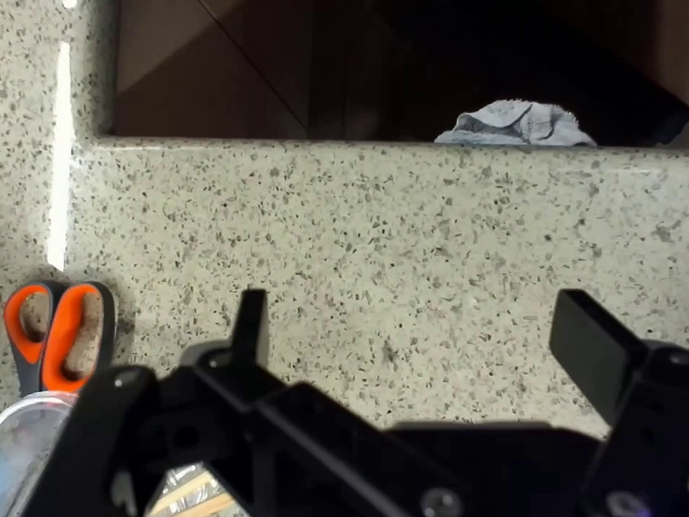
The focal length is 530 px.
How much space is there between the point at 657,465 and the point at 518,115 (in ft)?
1.122

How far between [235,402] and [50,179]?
30.1cm

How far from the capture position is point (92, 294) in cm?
32.9

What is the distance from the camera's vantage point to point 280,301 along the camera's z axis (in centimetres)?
31.4

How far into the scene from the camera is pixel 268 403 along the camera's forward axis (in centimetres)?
9.3

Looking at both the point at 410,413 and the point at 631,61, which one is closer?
the point at 410,413

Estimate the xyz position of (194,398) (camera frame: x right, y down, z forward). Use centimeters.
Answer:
(-3.2, 3.0, 11.0)

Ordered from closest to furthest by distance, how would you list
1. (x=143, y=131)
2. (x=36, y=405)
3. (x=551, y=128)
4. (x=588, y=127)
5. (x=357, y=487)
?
(x=357, y=487) → (x=36, y=405) → (x=551, y=128) → (x=143, y=131) → (x=588, y=127)

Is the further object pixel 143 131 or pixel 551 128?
pixel 143 131

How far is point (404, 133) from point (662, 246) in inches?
35.45

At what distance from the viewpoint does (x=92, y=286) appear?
314 millimetres

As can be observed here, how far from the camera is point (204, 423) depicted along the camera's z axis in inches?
4.40

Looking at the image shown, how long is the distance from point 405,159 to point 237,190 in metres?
0.102

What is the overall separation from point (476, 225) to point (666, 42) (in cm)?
106.6

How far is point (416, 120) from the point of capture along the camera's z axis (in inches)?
45.03

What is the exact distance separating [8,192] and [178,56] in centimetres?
21.7

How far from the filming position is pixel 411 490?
0.072 m

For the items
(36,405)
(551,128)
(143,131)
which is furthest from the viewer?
(143,131)

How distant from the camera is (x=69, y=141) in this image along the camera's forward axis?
334 millimetres

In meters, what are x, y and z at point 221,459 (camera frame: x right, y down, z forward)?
(-0.027, 0.044, 0.115)

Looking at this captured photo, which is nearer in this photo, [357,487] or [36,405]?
[357,487]

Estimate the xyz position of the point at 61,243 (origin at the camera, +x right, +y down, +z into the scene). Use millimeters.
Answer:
(-185, -10, 333)

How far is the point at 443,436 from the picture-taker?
9.6 centimetres
